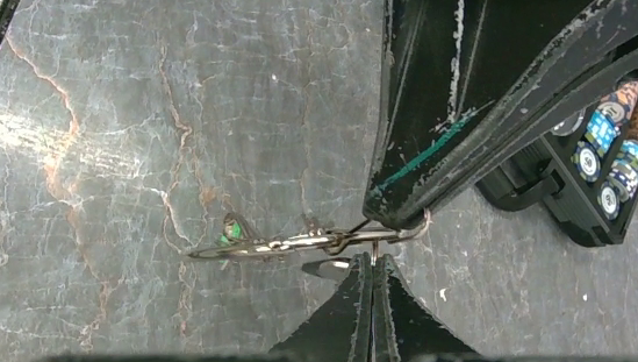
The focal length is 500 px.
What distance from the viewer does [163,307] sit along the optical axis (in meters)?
0.324

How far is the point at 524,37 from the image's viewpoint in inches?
4.99

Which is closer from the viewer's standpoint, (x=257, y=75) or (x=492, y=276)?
(x=257, y=75)

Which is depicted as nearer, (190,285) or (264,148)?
(190,285)

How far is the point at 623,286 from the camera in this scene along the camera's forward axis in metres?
0.547

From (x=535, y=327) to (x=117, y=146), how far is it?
0.400 meters

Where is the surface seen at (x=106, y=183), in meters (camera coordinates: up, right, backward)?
(-0.002, -0.129, -0.326)

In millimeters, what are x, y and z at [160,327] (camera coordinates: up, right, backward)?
(-92, -97, -321)

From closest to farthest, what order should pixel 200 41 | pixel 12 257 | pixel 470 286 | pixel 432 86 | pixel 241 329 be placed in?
pixel 432 86, pixel 12 257, pixel 241 329, pixel 200 41, pixel 470 286

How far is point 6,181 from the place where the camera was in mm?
303

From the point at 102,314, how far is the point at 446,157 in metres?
0.253

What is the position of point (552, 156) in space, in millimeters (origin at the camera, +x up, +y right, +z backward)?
(23, 215, -441)

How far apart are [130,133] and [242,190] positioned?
0.080 m

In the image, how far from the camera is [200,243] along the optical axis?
343mm

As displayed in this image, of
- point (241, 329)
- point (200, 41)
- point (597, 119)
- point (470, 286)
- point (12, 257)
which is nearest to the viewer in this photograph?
point (12, 257)

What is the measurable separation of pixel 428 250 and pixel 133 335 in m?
0.238

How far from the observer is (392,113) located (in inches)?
5.82

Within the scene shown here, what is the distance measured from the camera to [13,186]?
30.4 cm

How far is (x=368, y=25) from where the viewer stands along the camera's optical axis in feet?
1.465

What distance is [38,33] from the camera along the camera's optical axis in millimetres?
328

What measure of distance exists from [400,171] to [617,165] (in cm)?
44.2

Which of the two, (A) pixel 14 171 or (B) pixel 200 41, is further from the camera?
(B) pixel 200 41

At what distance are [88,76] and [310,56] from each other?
161 mm
